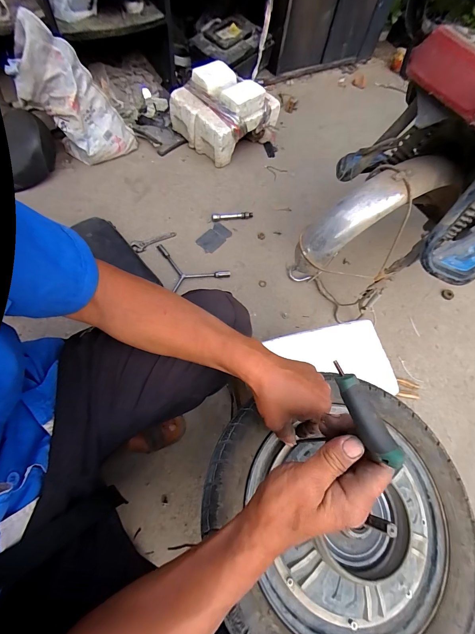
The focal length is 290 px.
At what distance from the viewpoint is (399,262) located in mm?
635

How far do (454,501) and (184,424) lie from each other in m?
0.509

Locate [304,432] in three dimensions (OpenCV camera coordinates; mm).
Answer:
(87, 151, 373)

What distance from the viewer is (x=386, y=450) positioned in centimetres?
22.3

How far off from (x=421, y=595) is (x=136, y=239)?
0.953 meters

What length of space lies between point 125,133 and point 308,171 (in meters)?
0.698

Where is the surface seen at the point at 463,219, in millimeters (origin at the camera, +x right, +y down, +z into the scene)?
(410, -176, 521)

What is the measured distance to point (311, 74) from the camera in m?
1.594

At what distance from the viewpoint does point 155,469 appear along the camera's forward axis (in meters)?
0.637

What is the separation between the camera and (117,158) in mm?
1016

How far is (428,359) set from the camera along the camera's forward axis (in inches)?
32.08

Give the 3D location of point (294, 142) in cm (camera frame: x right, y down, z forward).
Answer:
(26.4, -80.2, 132.3)

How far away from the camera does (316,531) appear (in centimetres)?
23.4

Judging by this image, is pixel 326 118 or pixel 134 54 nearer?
pixel 134 54

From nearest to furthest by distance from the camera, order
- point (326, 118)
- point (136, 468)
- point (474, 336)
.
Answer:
1. point (136, 468)
2. point (474, 336)
3. point (326, 118)

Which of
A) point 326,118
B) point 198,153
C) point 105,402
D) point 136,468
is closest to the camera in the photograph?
point 105,402

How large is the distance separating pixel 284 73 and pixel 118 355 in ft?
5.815

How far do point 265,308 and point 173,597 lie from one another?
662mm

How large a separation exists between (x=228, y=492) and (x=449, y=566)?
0.957ft

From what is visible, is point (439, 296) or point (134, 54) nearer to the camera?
point (439, 296)

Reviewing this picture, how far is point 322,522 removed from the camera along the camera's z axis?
230 millimetres

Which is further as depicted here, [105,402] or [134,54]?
[134,54]

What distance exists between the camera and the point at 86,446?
15.67 inches
